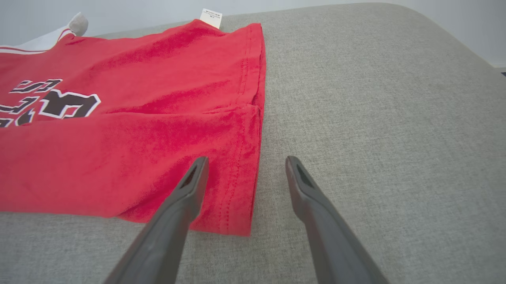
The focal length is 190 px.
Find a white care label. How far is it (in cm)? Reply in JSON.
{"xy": [210, 17], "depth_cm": 23.9}
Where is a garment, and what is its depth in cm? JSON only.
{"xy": [127, 105], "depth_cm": 15.8}
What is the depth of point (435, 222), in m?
0.12
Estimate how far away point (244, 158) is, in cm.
13.0
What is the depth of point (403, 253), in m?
0.11
